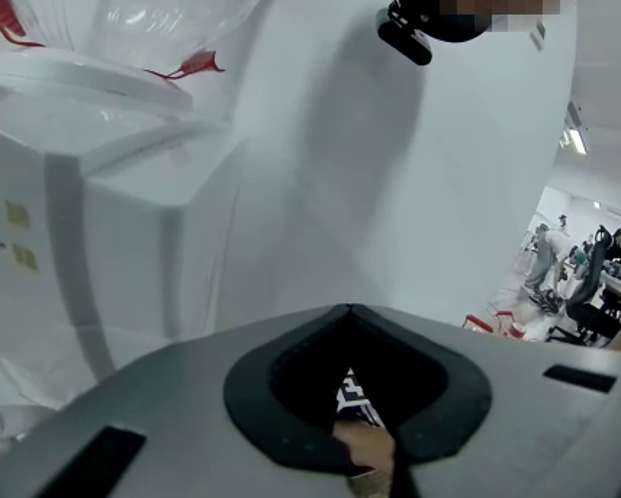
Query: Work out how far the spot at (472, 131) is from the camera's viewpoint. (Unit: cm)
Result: About 35.2 cm
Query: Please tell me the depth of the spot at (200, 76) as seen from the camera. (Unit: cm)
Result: About 22.9 cm
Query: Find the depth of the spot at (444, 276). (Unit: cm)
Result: About 56.0 cm
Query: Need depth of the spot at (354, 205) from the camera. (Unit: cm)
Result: About 38.2 cm
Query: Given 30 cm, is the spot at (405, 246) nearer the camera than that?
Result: No
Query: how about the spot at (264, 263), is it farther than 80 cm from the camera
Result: No
